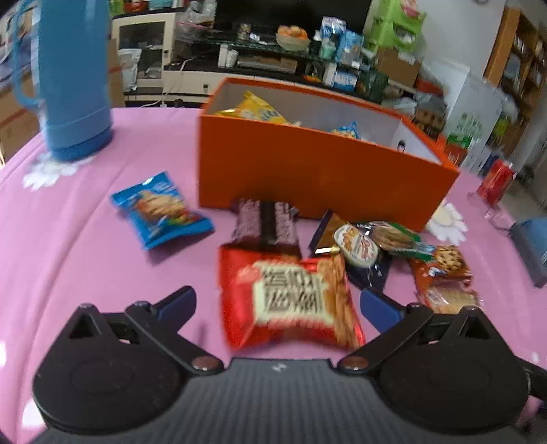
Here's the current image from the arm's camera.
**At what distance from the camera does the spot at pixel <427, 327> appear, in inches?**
3.2 in

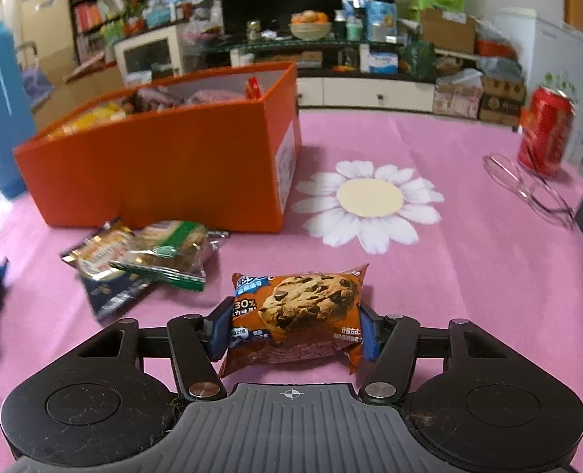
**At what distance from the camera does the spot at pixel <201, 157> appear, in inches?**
7.5 in

